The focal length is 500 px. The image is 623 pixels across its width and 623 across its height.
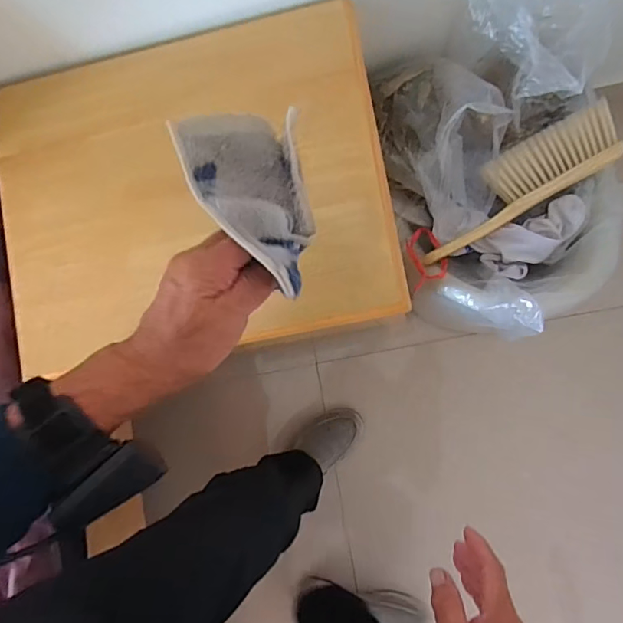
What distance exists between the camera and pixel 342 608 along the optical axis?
896mm

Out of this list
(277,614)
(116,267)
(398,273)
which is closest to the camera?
(398,273)

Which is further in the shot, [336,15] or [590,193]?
[590,193]

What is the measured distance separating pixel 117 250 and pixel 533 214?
57.5 centimetres

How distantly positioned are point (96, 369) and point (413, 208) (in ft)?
1.876

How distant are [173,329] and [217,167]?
0.423 feet

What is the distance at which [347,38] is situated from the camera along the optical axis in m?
0.592

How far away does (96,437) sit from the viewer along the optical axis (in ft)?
1.106

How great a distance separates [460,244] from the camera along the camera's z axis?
0.700 meters

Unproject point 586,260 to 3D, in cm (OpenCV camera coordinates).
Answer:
(37.3, -6.9, 63.6)

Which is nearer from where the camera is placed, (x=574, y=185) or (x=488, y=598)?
(x=488, y=598)

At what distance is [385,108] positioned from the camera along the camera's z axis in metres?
0.716

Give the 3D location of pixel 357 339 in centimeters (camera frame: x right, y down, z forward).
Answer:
(10.2, 5.8, 104.6)

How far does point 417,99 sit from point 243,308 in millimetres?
523

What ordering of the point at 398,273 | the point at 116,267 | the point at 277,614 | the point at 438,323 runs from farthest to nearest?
the point at 277,614
the point at 438,323
the point at 116,267
the point at 398,273

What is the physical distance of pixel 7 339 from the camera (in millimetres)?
668

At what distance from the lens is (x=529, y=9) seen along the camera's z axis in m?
0.589

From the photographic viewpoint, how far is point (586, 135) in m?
0.671

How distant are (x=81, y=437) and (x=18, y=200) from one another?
460 millimetres

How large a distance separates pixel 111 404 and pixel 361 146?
395 mm

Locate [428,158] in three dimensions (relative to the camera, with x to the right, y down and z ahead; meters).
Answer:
(0.167, -0.215, 0.683)

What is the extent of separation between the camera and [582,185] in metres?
0.699
